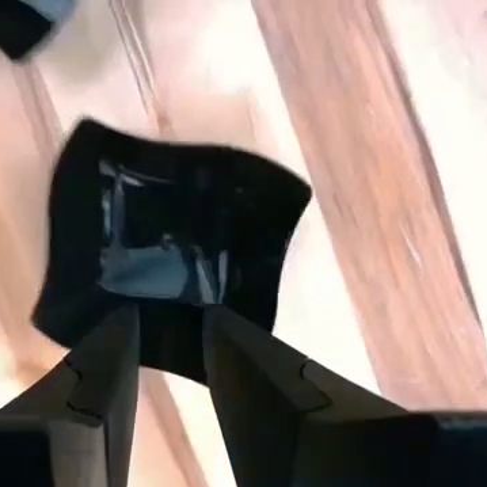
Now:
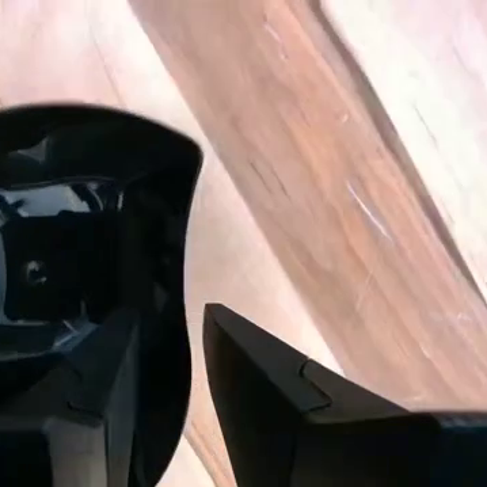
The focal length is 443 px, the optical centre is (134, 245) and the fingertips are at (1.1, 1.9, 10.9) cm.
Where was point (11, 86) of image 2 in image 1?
[180, 113]
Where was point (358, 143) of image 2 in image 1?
[415, 197]
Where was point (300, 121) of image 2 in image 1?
[376, 174]
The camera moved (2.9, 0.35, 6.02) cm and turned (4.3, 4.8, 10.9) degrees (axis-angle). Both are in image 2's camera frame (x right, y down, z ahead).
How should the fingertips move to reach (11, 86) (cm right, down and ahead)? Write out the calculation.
Match in image 1: (180, 113)
Lens distortion: small
With the camera's turn undone = (180, 113) rotated by (-4.3, -4.8, -10.9) degrees = (120, 146)
Shift in x = 120 - 11 = 109 px
Pixels from centre = 120 - 134 = -14 px
Depth = (focal length × move right - pixels from centre × move ahead) / shift = (443 × 2.9 - (-14) × 6.02) / 109 = (1284.7 - (-84.28)) / 109 = 1368.98 / 109 = 12.6 cm
Right of the camera = (x - centre x) × depth / focal length = (11 - 134) × 12.6 / 443 = -3.5 cm
Down from the camera = (y - centre y) × depth / focal length = (86 - 245) × 12.6 / 443 = -4.5 cm
From the fingertips = (right, down, depth) - fingertips = (-3.5, -4.5, 12.6) - (1.1, 1.9, 10.9) = (-4.6, -6.4, 1.7) cm
Would closing now pinch that exact spot? no
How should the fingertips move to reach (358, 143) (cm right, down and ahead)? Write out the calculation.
Match in image 1: (415, 197)
Lens distortion: small
With the camera's turn undone = (415, 197) rotated by (-4.3, -4.8, -10.9) degrees = (353, 186)
Shift in y = 186 - 143 = 43 px
Pixels from centre = 186 - 245 = -59 px
Depth = (focal length × move down - pixels from centre × move ahead) / shift = (443 × 0.35 - (-59) × 6.02) / 43 = (155.05 - (-355.18)) / 43 = 510.23 / 43 = 11.9 cm
Right of the camera = (x - centre x) × depth / focal length = (358 - 134) × 11.9 / 443 = 6.0 cm
Down from the camera = (y - centre y) × depth / focal length = (143 - 245) × 11.9 / 443 = -2.7 cm
From the fingertips = (right, down, depth) - fingertips = (6.0, -2.7, 11.9) - (1.1, 1.9, 10.9) = (4.9, -4.6, 1.0) cm
Would closing now pinch that exact spot? no
